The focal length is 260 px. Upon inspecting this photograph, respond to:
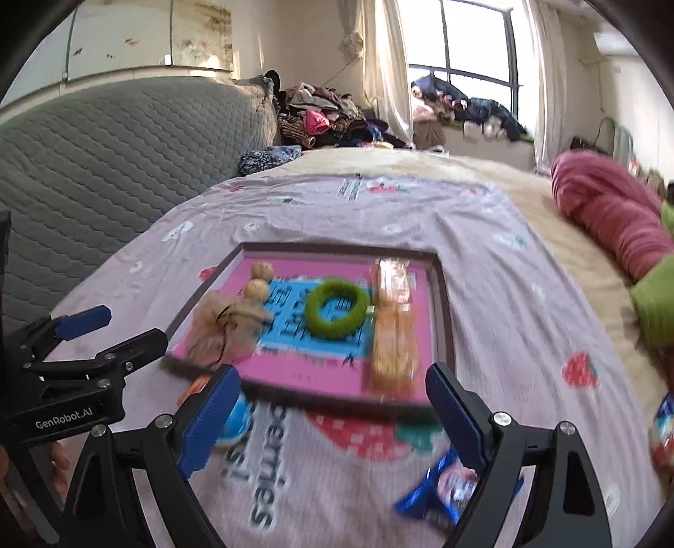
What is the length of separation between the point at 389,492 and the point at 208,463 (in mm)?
146

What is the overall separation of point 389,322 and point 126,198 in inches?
31.71

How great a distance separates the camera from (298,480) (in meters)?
0.155

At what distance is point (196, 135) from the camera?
2.590 feet

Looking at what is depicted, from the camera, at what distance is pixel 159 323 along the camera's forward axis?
299mm

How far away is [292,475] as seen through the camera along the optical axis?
0.522ft

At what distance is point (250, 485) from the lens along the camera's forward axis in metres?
0.150

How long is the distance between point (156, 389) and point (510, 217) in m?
0.710

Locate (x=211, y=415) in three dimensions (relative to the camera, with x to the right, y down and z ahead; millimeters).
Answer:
(-44, 43, 78)

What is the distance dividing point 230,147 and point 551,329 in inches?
50.68

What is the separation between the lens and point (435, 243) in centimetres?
39.1

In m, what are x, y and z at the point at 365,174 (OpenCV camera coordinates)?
(0.096, -0.375, 0.743)

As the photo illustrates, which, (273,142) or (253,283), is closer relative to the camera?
(253,283)

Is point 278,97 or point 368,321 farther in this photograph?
point 278,97

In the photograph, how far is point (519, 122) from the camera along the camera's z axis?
1750 mm

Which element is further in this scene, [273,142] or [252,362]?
[273,142]

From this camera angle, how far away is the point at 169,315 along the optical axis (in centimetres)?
31.2

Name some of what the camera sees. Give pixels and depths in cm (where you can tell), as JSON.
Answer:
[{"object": "shallow pink-bottomed box tray", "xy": [442, 304], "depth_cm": 27.5}, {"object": "green hair tie", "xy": [337, 309]}, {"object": "beige cloth pouch", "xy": [227, 326], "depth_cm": 24.1}, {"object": "blue packet", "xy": [442, 493], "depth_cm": 11.9}]
